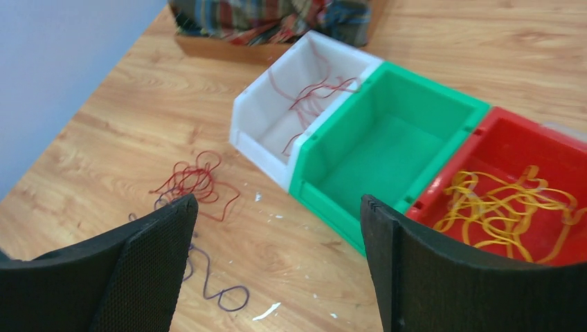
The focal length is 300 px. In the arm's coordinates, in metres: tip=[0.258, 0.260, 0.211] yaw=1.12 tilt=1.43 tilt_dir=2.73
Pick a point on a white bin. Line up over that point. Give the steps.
White bin: pixel (256, 131)
Where the gripper would land: (338, 279)
Error right in the image ≈ -0.095 m
Error up in the image ≈ 0.197 m
Image right, in the arm's axes = (cos(yaw), sin(yaw)) = (cos(1.12), sin(1.12)) = (0.436, 0.900)
Image up, in the arm's axes = (-sin(yaw), cos(yaw)) = (-0.900, 0.436)
Move = error right × image right + error up × image up = -0.095 × (0.436, 0.900) + 0.197 × (-0.900, 0.436) = (-0.219, 0.000) m
Target = tip + move = (0.258, 0.260) + (-0.219, 0.000) = (0.039, 0.260) m
Length of the move = √((-0.219)² + 0.000²) = 0.219 m
Already lined up (within 0.02 m)? 0.219 ≥ 0.02, so no
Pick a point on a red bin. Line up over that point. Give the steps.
Red bin: pixel (526, 138)
Where the gripper would land: (338, 279)
Error right in the image ≈ 0.186 m
Error up in the image ≈ 0.096 m
Image right, in the arm's axes = (cos(yaw), sin(yaw)) = (cos(1.12), sin(1.12)) = (0.436, 0.900)
Image up, in the arm's axes = (-sin(yaw), cos(yaw)) = (-0.900, 0.436)
Move = error right × image right + error up × image up = 0.186 × (0.436, 0.900) + 0.096 × (-0.900, 0.436) = (-0.005, 0.209) m
Target = tip + move = (0.258, 0.260) + (-0.005, 0.209) = (0.253, 0.469) m
Length of the move = √((-0.005)² + 0.209²) = 0.209 m
Already lined up (within 0.02 m)? 0.209 ≥ 0.02, so no
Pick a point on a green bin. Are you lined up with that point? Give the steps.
Green bin: pixel (415, 104)
Where the gripper would land: (338, 279)
Error right in the image ≈ 0.110 m
Error up in the image ≈ 0.173 m
Image right, in the arm's axes = (cos(yaw), sin(yaw)) = (cos(1.12), sin(1.12)) = (0.436, 0.900)
Image up, in the arm's axes = (-sin(yaw), cos(yaw)) = (-0.900, 0.436)
Move = error right × image right + error up × image up = 0.110 × (0.436, 0.900) + 0.173 × (-0.900, 0.436) = (-0.108, 0.174) m
Target = tip + move = (0.258, 0.260) + (-0.108, 0.174) = (0.150, 0.434) m
Length of the move = √((-0.108)² + 0.174²) = 0.205 m
Lined up (within 0.02 m)? 0.205 ≥ 0.02, so no
